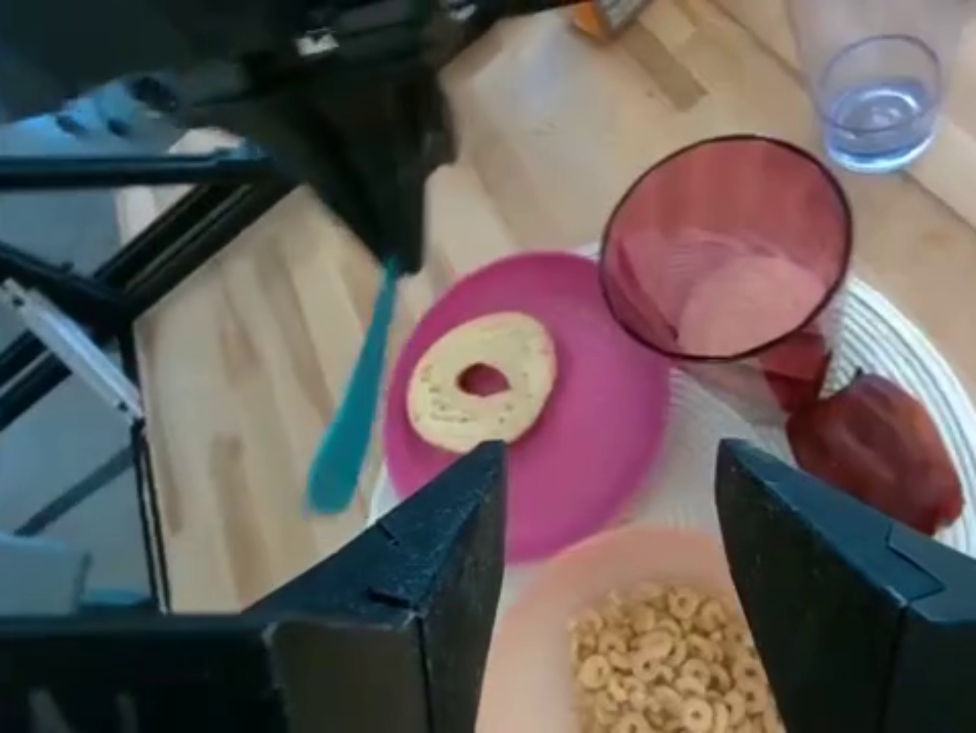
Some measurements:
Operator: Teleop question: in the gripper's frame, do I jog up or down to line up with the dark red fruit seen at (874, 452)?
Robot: down
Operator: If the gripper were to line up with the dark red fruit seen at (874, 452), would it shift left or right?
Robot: right
